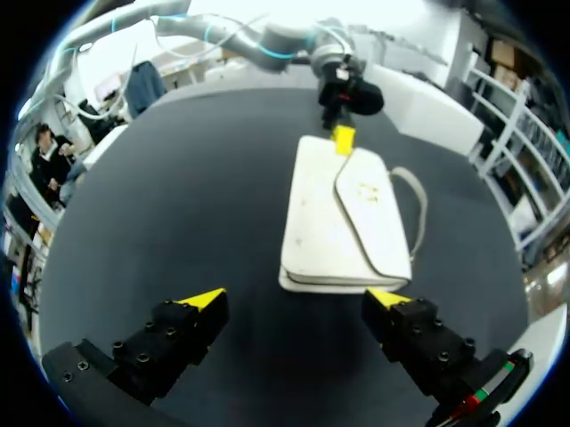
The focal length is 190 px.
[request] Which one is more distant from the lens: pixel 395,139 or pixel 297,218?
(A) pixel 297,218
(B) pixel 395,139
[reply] B
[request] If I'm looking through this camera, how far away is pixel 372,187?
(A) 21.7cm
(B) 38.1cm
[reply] A
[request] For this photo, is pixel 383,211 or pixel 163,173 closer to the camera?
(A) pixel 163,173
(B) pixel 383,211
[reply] B
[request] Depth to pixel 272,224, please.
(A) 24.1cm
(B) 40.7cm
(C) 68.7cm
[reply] A
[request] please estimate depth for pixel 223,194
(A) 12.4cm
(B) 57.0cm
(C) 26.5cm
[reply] C
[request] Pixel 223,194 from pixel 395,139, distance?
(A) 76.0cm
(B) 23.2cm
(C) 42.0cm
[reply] C
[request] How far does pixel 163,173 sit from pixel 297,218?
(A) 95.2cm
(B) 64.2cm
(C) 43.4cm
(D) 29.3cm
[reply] D
